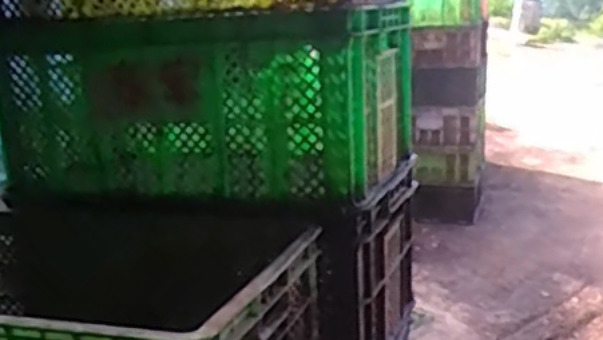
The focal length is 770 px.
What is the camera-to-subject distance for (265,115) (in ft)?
3.721

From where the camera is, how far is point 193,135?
120.2 cm

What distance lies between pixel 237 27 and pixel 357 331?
476 millimetres

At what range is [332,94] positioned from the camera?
3.569 feet

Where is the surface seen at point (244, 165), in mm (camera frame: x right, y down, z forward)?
(-87, -7, 1157)

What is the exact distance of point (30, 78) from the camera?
138.4 cm

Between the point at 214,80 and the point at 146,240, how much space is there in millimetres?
279

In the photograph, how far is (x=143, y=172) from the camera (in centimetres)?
124.1

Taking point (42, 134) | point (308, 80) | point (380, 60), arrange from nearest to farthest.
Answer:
point (308, 80)
point (380, 60)
point (42, 134)

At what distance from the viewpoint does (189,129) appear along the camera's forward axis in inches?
47.36

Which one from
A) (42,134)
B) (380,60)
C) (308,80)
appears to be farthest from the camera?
(42,134)

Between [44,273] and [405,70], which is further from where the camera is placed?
[405,70]

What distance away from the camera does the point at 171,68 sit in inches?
45.67

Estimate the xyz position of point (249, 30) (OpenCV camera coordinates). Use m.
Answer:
(-0.075, -0.201, 1.112)

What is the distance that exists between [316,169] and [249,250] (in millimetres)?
231

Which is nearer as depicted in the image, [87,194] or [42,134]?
[87,194]

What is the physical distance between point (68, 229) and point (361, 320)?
48.4cm

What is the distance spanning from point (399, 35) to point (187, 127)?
1.299 feet

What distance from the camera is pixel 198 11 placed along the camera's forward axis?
3.816ft

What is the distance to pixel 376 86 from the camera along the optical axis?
1211mm

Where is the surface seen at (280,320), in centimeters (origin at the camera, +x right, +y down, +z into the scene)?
(-2.6, 18.5, 93.9)

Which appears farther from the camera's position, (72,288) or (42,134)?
(42,134)

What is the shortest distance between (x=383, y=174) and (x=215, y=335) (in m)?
0.540
